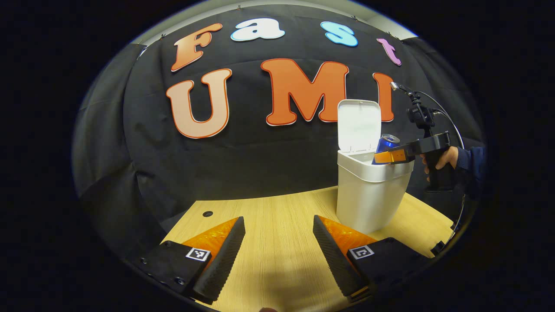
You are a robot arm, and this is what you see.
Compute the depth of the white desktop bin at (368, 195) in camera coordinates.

28.8 centimetres

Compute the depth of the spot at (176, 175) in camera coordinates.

55.0 centimetres

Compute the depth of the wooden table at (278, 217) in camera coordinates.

53.3 centimetres

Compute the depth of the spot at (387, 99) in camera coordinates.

48.6 centimetres

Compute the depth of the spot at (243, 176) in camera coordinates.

60.7 centimetres

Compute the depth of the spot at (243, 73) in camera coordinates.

40.7 centimetres

